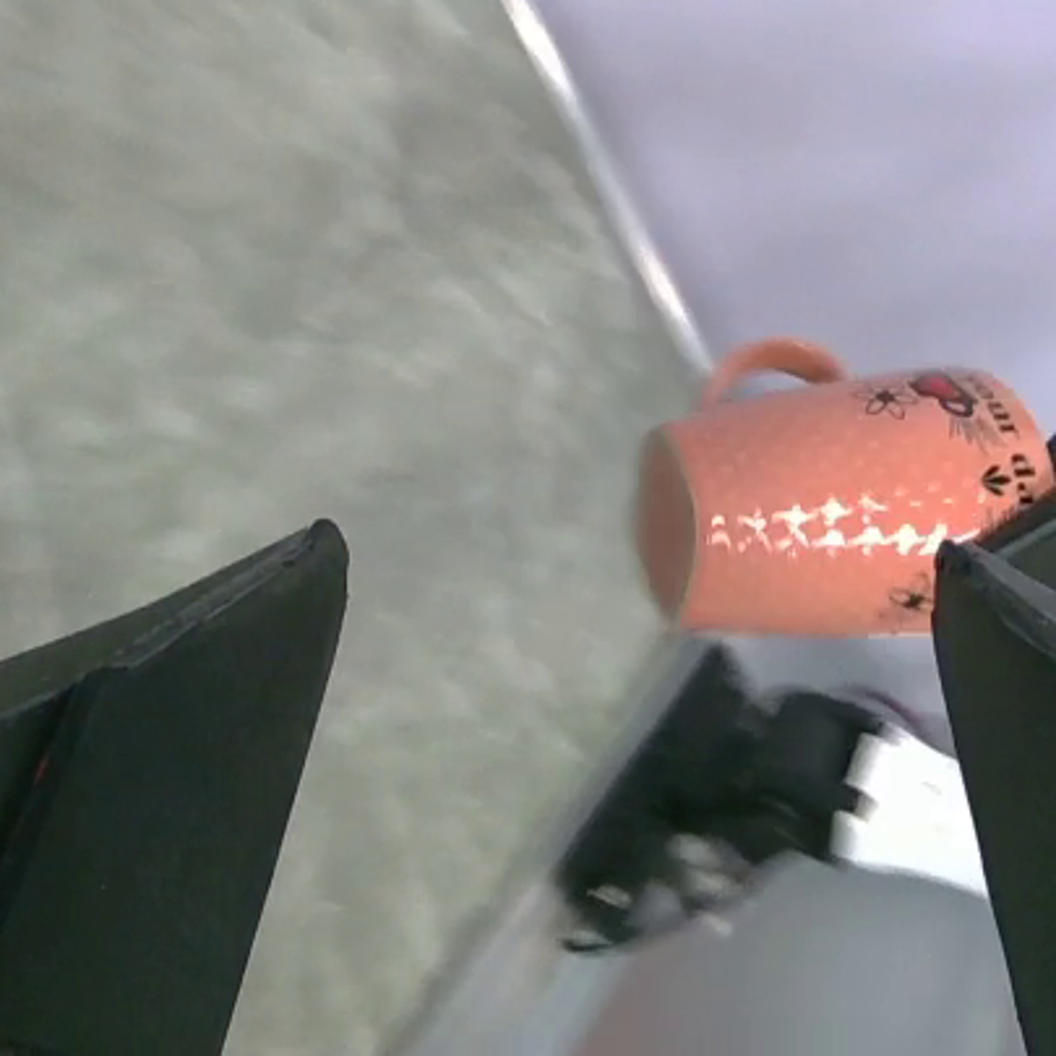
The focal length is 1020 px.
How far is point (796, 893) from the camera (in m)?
0.741
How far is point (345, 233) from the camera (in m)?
0.531
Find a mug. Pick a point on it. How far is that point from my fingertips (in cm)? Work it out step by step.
Where the fingertips would meet: at (636, 558), depth: about 14.9 cm
Mug: at (793, 509), depth: about 22.3 cm
Forward = object depth - fingertip depth = 22.3 - 14.9 = 7.4 cm
Right of the fingertips: about 3.1 cm
Down from the fingertips: about -0.2 cm
Total distance = sqrt(forward^2 + right^2 + down^2) = sqrt(7.4^2 + 3.1^2 + (-0.2)^2) = 8.0 cm
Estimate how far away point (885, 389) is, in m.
0.249
